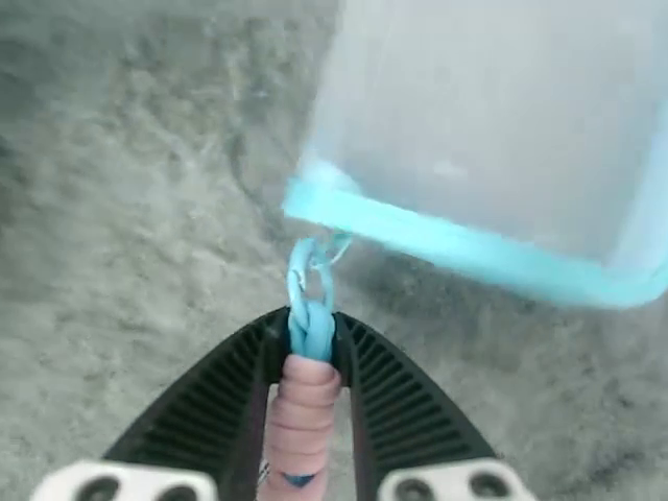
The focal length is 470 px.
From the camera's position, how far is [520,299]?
0.591 feet

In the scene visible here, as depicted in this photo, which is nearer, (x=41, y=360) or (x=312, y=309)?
(x=312, y=309)

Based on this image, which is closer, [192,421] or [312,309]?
[192,421]

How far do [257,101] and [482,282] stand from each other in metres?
0.104

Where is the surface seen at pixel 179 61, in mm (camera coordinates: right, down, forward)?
(-54, -62, 154)

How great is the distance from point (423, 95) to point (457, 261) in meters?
0.059

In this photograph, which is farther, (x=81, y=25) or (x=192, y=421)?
(x=81, y=25)

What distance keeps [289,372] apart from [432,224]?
0.218 ft

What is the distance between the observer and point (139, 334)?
168mm

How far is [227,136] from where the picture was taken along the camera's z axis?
0.524 feet

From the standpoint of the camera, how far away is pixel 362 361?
4.44 inches

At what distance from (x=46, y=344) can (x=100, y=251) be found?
0.039 m

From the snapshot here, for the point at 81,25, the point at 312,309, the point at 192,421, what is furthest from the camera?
the point at 81,25

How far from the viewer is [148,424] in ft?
0.278

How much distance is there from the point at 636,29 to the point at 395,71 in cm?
8.9

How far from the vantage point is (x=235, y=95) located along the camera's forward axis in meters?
0.158

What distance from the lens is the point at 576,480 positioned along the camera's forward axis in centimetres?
19.4

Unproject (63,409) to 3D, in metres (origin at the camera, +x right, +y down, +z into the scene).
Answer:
(-0.101, 0.057, 0.169)

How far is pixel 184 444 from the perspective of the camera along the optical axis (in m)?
0.083

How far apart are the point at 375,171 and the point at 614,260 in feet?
0.326

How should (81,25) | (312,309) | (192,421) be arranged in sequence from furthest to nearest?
(81,25) → (312,309) → (192,421)

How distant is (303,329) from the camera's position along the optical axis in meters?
0.126

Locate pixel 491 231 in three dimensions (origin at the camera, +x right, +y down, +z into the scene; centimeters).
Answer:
(5.4, -0.7, 17.5)
